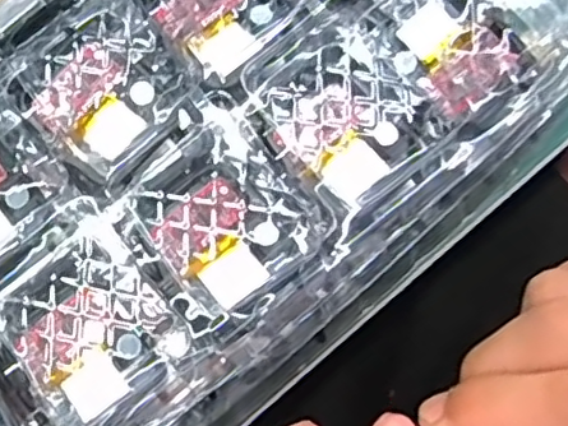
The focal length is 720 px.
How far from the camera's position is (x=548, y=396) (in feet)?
0.64

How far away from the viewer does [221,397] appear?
9.00 inches

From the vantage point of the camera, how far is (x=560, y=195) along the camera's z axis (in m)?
0.62

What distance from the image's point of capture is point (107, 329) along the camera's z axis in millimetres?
199

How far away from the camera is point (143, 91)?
0.22 m

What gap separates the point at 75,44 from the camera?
0.21 m

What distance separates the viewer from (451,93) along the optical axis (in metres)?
0.24

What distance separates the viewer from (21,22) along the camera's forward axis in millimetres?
213

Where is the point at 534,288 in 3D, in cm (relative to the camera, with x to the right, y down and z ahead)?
(6.8, 2.1, 22.3)

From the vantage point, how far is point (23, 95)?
0.688 ft
